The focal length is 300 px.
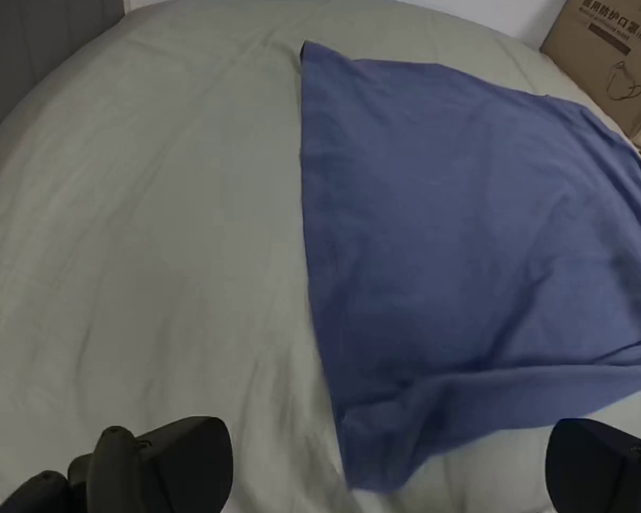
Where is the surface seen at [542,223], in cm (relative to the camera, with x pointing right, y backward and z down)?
(20.1, -22.5, -3.4)

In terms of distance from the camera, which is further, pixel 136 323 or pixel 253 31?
pixel 253 31

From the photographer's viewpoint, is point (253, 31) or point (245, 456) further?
point (253, 31)

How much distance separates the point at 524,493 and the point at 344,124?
33.3 centimetres

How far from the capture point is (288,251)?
0.197 m

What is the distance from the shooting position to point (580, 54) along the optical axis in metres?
0.589

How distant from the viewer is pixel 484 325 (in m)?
0.169

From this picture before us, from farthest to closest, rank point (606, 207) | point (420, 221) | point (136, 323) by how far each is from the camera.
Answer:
point (606, 207) > point (420, 221) > point (136, 323)

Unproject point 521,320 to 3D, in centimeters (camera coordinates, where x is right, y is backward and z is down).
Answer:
(13.6, -17.1, 4.3)

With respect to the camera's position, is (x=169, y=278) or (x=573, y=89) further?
(x=573, y=89)

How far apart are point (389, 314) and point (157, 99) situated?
35.0 cm

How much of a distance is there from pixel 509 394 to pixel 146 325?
224 millimetres

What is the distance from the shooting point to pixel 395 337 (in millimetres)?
165

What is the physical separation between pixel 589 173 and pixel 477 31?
67.4 cm

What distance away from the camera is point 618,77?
18.15 inches

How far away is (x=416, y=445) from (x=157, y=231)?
214 mm

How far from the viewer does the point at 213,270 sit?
0.615 feet

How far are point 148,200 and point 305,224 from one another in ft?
0.423

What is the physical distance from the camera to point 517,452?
12.8 centimetres

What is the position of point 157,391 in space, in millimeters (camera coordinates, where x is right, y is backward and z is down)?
(-95, -145, 71)

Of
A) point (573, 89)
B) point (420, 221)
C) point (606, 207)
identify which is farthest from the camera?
point (573, 89)

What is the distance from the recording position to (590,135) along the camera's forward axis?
35.6 centimetres

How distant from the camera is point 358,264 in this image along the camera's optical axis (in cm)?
19.1
